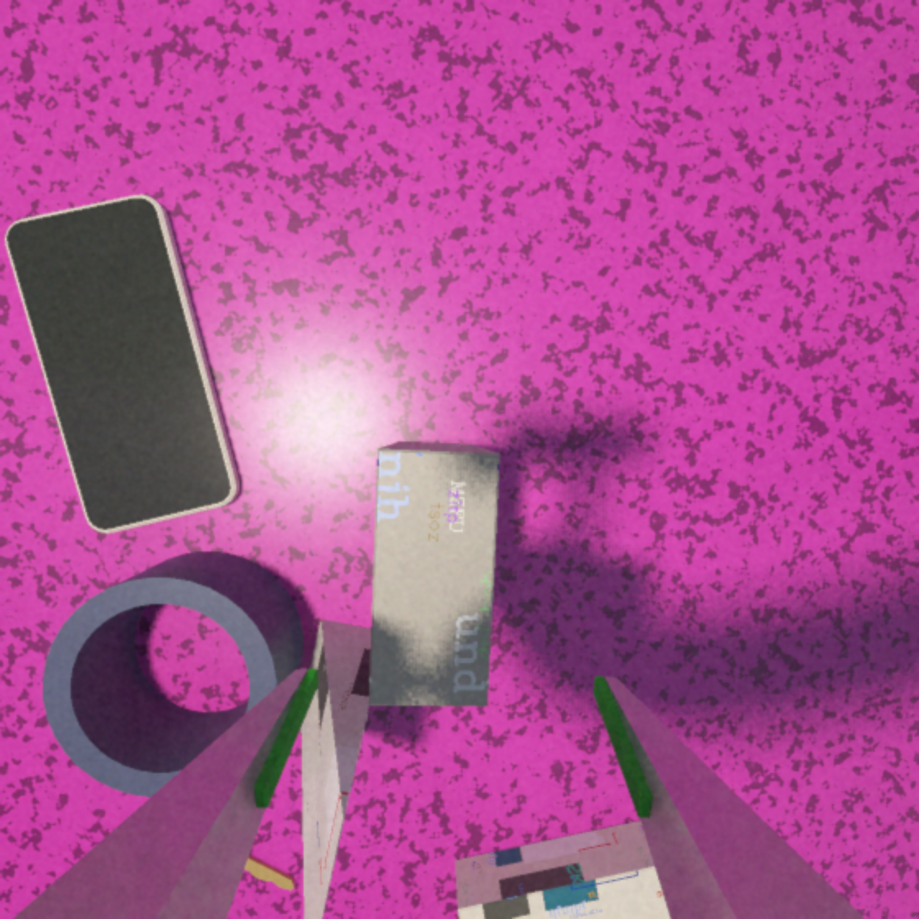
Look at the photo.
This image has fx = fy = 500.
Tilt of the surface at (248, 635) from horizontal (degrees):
1°
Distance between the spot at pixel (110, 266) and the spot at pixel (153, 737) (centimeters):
22.9 centimetres
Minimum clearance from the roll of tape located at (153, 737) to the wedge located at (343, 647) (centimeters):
0.5 centimetres
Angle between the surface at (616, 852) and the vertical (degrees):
0°
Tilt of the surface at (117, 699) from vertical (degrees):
0°
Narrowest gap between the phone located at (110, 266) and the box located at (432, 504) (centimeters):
8.2 centimetres
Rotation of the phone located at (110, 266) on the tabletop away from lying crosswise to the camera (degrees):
77°
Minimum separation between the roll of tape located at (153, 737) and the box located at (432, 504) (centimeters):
5.2 centimetres
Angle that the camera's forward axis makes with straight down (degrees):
5°
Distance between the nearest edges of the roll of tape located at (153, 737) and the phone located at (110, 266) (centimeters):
2.0 centimetres
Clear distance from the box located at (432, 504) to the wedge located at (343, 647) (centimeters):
2.3 centimetres
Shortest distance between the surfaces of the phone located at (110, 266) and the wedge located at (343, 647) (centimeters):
7.8 centimetres
